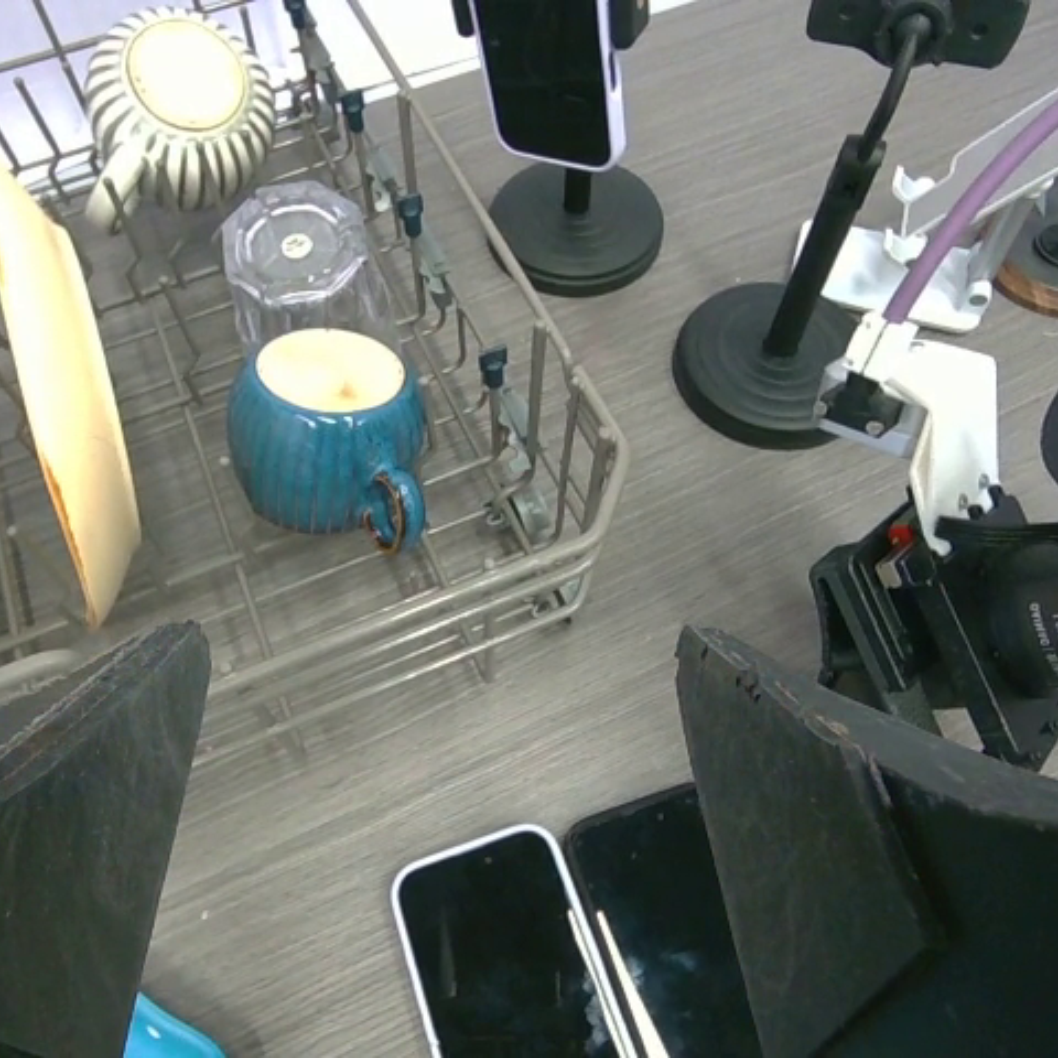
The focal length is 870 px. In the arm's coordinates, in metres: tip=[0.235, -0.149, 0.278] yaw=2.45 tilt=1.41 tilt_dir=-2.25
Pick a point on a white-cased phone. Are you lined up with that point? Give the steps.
White-cased phone: at (492, 948)
Going straight down, the gripper lands at: (475, 875)
Offset right in the image: about 0.007 m
Offset up in the image: about -0.028 m
Image right, in the arm's axes = (cos(yaw), sin(yaw)) = (cos(2.45), sin(2.45)) = (-0.770, 0.638)
Image up, in the arm's axes = (-sin(yaw), cos(yaw)) = (-0.638, -0.770)
Move = offset right * image right + offset up * image up = 0.007 * (-0.770, 0.638) + (-0.028) * (-0.638, -0.770) = (0.012, 0.026) m
New position = tip + move = (0.235, -0.149) + (0.012, 0.026) = (0.247, -0.123) m
Distance to move = sqrt(0.012^2 + 0.026^2) = 0.029 m
Lined up (within 0.02 m)? 0.029 >= 0.02, so no
